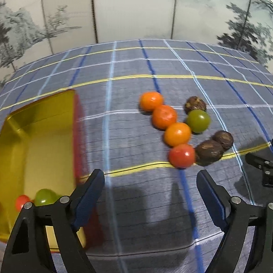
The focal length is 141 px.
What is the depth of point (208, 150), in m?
0.170
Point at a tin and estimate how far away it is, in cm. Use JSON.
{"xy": [35, 138], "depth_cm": 19.9}
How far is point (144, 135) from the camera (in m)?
0.212
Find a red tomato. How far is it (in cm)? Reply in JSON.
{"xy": [182, 155], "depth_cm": 16.7}
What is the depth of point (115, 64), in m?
0.352
